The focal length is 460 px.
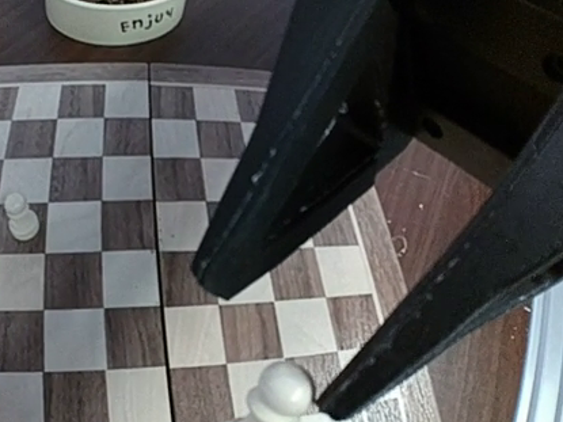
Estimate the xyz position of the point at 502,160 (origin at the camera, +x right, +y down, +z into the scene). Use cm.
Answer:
(5.9, -1.4, 11.3)

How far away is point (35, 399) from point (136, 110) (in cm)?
18.1

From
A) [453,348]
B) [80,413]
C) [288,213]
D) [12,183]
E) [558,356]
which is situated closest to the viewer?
[288,213]

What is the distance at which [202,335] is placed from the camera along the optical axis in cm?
21.3

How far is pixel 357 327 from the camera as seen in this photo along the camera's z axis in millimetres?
242

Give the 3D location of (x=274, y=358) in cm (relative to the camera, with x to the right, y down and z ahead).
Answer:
(-0.3, 7.3, 21.8)

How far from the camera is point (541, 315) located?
0.321 metres

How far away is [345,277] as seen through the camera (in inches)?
10.10

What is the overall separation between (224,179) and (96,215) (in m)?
0.077

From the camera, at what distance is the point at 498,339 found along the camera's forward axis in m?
0.296

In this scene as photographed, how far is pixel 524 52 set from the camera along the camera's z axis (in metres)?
0.079

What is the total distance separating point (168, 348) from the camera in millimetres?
205

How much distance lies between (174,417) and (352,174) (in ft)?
0.457

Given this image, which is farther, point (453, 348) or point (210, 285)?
point (453, 348)

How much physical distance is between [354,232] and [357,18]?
7.79 inches

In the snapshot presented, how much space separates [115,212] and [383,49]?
179 millimetres

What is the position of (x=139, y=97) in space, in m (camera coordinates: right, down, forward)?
(-0.091, -0.075, 0.280)

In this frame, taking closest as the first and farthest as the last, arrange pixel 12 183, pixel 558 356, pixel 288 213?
1. pixel 288 213
2. pixel 12 183
3. pixel 558 356

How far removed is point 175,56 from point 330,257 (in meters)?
0.207

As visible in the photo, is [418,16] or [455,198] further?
[455,198]

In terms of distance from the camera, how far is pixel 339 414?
7.5 cm

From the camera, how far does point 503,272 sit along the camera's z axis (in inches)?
2.60
